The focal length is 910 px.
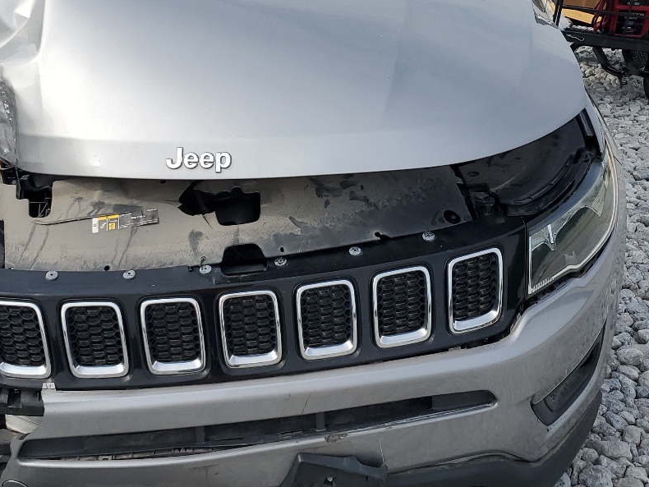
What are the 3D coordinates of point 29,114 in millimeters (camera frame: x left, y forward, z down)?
(653, 1963, -285)

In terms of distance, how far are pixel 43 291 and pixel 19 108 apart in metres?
0.45

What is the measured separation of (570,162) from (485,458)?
2.53 ft

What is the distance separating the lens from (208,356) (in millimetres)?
1871

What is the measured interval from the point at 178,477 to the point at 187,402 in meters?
0.17

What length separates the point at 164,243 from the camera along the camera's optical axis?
6.57ft

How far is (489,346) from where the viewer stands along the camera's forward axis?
2015mm

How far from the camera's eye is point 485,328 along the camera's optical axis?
2.00m

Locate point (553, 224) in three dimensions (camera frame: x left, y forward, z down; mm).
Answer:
(-516, 2118, -45)

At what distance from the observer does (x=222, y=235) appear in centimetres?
202

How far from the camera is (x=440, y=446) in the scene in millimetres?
2034

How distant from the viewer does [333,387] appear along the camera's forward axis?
1.90 meters

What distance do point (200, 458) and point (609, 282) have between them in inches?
43.6

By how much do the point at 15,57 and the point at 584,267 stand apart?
1431 mm

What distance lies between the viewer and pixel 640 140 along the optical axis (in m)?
5.47

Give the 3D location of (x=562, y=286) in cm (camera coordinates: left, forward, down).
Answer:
(-55, 217, 10)

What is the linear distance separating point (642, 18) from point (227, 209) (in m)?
4.57

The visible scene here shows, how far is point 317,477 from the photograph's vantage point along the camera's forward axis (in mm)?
1950
